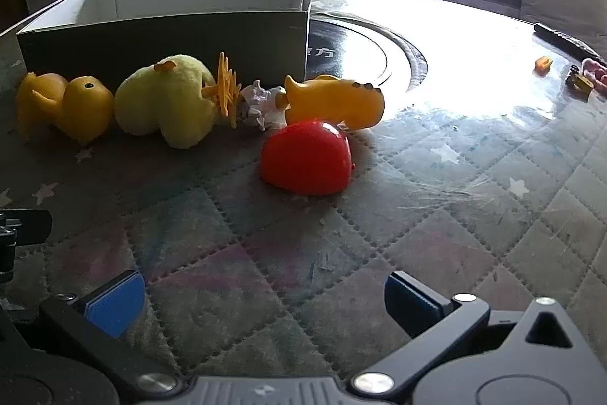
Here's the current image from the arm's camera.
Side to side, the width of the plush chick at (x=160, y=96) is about 5.3 cm.
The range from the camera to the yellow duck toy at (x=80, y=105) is 23.9 cm.
